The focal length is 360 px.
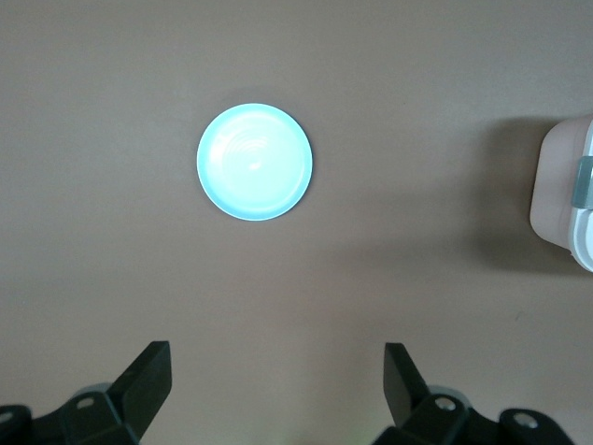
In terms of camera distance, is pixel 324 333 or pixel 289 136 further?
pixel 324 333

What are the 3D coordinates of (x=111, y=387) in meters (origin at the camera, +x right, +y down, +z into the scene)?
(-0.059, 0.053, 0.115)

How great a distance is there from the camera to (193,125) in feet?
1.950

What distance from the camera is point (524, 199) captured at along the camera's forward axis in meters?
0.598

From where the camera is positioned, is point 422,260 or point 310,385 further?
point 310,385

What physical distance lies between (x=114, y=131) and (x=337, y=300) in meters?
0.471

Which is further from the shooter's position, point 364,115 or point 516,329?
point 516,329

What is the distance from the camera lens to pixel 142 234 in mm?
624

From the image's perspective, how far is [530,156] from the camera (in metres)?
0.587

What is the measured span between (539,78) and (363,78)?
279 millimetres

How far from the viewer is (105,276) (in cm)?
63.7

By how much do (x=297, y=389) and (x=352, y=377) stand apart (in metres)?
0.104

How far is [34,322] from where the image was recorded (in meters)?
0.653

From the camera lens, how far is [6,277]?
2.105 ft

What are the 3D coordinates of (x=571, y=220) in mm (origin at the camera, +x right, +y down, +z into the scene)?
(359, -3, 463)

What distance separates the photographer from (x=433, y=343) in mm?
639

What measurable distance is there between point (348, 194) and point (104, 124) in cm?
42.0

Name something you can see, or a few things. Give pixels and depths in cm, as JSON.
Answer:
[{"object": "blue plate", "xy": [255, 162], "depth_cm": 59.6}]
